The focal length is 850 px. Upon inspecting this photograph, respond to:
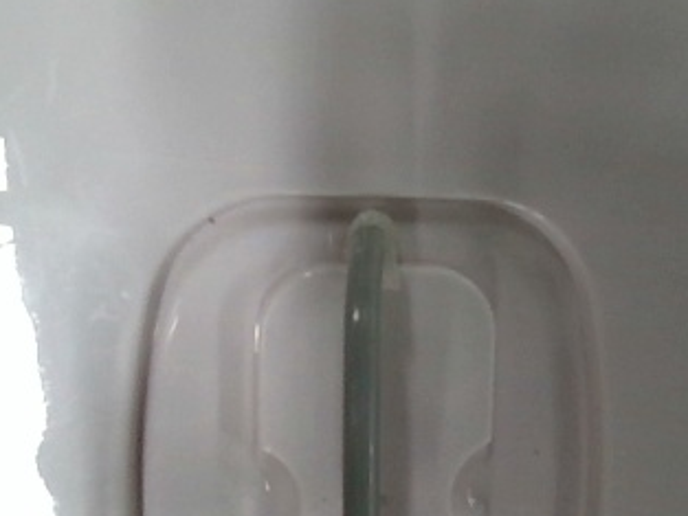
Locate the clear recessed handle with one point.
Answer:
(370, 405)

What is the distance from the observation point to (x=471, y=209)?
8.36 inches

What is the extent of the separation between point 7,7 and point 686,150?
16.4cm

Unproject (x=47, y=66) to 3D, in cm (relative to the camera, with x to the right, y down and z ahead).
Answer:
(-6.5, -4.2, 19.4)

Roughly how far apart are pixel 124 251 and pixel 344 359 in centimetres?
5.6

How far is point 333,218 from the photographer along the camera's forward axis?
204mm

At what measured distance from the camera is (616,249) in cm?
21.4

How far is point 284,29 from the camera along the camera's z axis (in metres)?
0.201

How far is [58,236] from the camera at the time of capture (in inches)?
7.75

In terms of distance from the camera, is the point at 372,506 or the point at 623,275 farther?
the point at 623,275

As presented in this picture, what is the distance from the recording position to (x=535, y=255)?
0.700 feet

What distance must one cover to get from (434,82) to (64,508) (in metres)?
0.132

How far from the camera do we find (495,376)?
213 millimetres

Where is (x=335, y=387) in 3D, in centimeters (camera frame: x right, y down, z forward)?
(-0.2, 3.0, 20.0)

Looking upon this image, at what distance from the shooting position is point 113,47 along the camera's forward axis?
0.197 metres

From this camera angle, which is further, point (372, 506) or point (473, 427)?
point (473, 427)

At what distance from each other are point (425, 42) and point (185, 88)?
0.189ft
